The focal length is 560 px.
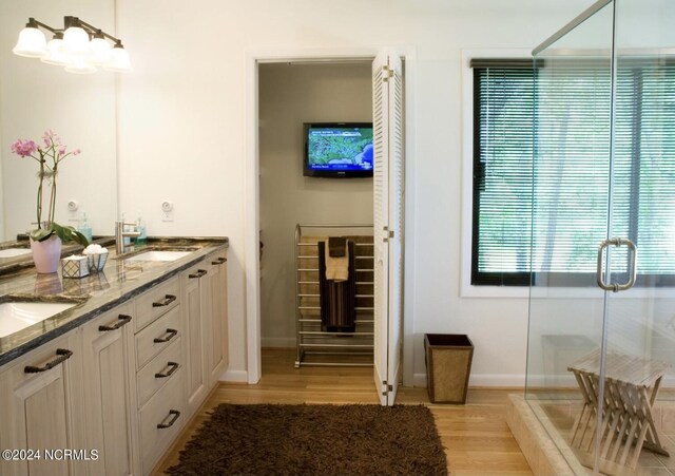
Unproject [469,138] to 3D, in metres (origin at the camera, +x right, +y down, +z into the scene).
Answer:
(0.86, -0.64, 3.65)

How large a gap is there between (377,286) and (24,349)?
2.28 meters

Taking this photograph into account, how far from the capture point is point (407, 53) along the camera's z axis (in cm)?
363

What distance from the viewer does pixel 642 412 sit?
2.14 meters

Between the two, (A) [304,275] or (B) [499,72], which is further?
(A) [304,275]

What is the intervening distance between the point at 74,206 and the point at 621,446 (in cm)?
290

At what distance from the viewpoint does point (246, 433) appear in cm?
304

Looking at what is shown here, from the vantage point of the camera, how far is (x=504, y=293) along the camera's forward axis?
3711 millimetres

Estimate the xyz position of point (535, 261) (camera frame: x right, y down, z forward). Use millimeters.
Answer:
(1022, 120, 2914)

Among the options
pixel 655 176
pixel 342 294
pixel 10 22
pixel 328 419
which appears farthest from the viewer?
pixel 342 294

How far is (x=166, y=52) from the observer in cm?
369

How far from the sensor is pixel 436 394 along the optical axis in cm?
349

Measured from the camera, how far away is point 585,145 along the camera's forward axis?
236cm

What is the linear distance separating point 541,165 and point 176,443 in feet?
7.72

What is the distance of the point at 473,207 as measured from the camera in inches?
147

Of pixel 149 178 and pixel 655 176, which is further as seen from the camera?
pixel 149 178

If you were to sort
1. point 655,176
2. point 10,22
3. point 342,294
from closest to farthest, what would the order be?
point 655,176, point 10,22, point 342,294

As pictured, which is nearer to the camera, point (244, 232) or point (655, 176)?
point (655, 176)

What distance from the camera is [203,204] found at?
3758 mm

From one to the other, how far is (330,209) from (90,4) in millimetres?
2245

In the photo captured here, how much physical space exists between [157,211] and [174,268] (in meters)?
1.17

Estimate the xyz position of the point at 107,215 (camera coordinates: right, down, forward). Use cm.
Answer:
(-145, -14, 354)

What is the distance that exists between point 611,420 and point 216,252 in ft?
7.70
